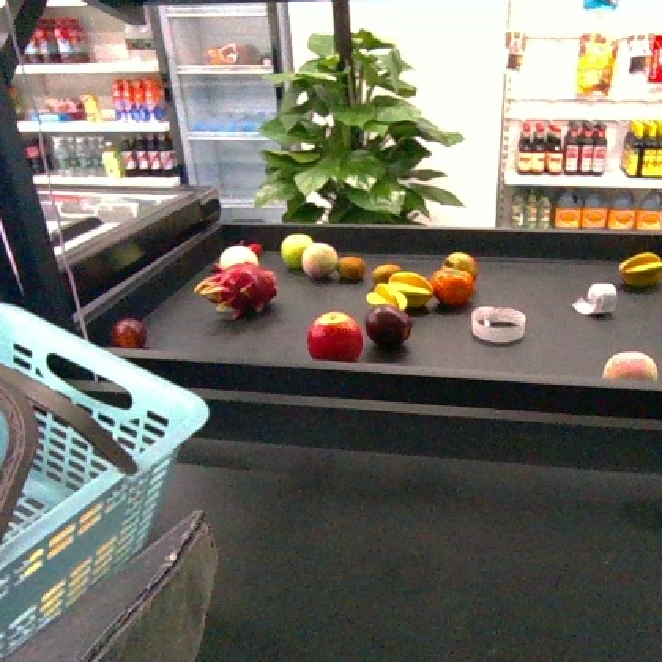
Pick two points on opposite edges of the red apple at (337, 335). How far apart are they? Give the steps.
True size ≈ 9.3 cm
Opposite edges: (308, 335), (361, 335)
Size in pixels = 361 - 308 = 53 px
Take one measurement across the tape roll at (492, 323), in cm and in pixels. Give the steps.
True size ≈ 10.0 cm
Opposite edges: (472, 324), (525, 324)
Size in pixels = 525 - 472 = 53 px
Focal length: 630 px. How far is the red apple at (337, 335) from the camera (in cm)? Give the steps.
Distance = focal length · true size / size in pixels = 630 · 9.3 / 53 = 110.5 cm
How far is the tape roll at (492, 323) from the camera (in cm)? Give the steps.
Distance = focal length · true size / size in pixels = 630 · 10.0 / 53 = 118.9 cm
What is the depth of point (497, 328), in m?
1.169
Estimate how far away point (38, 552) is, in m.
0.414
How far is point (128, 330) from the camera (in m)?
1.110
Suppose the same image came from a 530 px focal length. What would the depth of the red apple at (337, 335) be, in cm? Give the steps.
Distance = focal length · true size / size in pixels = 530 · 9.3 / 53 = 93.0 cm
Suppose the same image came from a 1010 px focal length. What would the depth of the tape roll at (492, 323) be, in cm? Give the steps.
Distance = focal length · true size / size in pixels = 1010 · 10.0 / 53 = 190.6 cm
